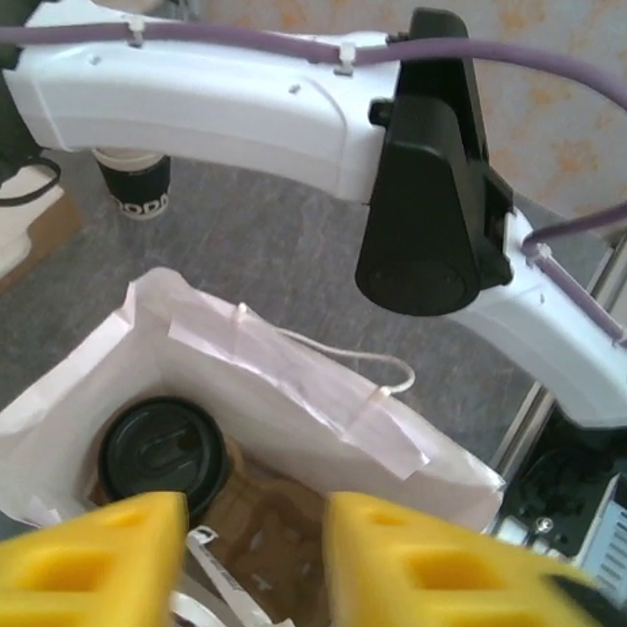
### Compute the lateral displacement of the lidded cup at pixel (162, 457) from the center of the fingertips. Measure in cm. Round it. Tell me briefly.
My estimate is 6 centimeters left.

### Estimate depth: the lidded cup at pixel (162, 457). Measure in cm. Round it. Tell me briefly.
The camera is 36 centimeters from the lidded cup at pixel (162, 457).

